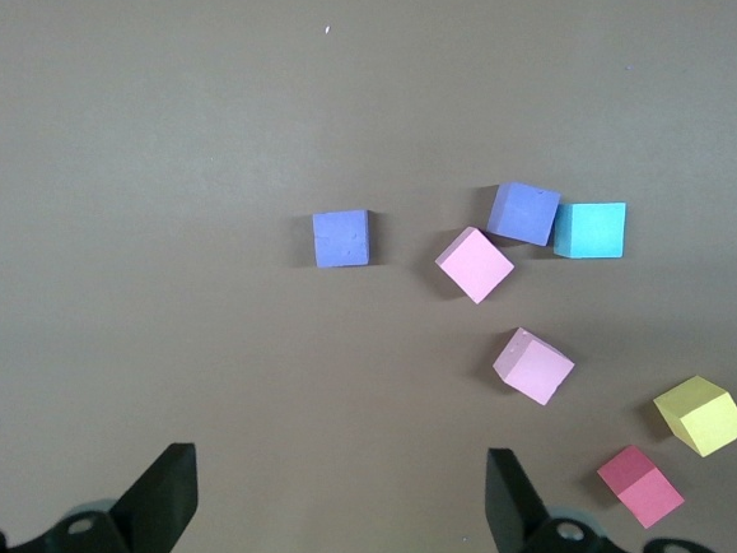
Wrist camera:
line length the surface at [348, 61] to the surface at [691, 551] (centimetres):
59.0
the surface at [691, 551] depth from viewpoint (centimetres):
9.4
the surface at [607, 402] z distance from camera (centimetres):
63.8
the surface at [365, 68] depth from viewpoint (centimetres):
58.9
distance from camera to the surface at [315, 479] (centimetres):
66.8
